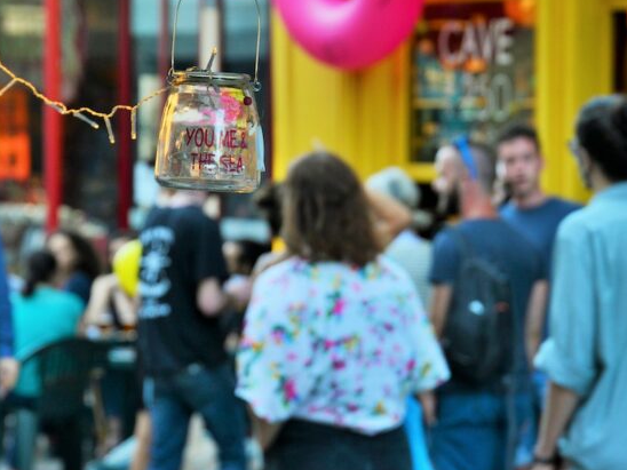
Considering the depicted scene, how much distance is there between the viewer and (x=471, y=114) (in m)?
8.68

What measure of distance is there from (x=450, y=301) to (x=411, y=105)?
2.33m

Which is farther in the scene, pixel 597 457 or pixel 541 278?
pixel 541 278

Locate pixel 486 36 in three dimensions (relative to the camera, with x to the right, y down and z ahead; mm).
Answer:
(839, -964, 8546)

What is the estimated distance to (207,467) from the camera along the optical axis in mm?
8268

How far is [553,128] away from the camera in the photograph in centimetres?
811

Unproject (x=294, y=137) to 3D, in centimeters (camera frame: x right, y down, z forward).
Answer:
(-10, -51, 922)

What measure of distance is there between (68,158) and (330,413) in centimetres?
749

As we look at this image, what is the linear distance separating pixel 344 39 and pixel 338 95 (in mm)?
669

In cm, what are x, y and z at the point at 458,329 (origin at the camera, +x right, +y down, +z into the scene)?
(55, 36, 669)

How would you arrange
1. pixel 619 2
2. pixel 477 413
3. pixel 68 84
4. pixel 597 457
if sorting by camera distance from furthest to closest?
1. pixel 68 84
2. pixel 619 2
3. pixel 477 413
4. pixel 597 457

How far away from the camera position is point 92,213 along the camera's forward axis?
40.2ft

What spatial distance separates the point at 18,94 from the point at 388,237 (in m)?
6.12

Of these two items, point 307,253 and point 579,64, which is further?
point 579,64

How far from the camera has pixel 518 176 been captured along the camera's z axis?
23.7 ft

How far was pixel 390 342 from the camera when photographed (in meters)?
5.40

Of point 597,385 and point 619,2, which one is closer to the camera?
point 597,385

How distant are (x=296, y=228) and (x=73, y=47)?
715 cm

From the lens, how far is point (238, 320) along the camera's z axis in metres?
8.22

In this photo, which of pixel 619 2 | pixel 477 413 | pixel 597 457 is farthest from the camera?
pixel 619 2

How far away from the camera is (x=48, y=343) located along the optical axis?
908 cm

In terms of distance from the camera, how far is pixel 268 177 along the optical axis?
32.5 feet

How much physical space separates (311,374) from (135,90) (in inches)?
270
